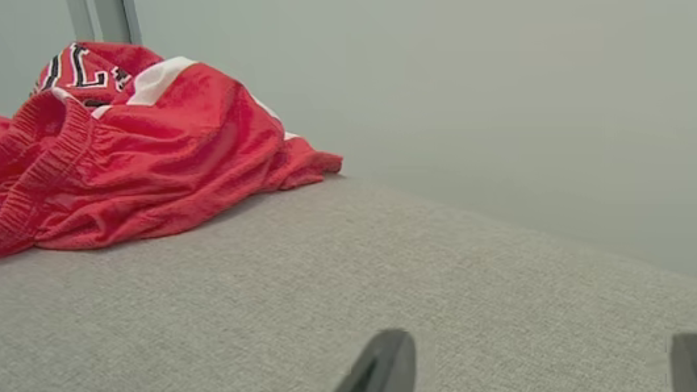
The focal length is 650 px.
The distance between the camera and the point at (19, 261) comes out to 0.450 m.
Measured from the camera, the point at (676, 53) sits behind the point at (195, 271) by 0.192 m.
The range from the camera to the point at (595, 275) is 0.386 m.
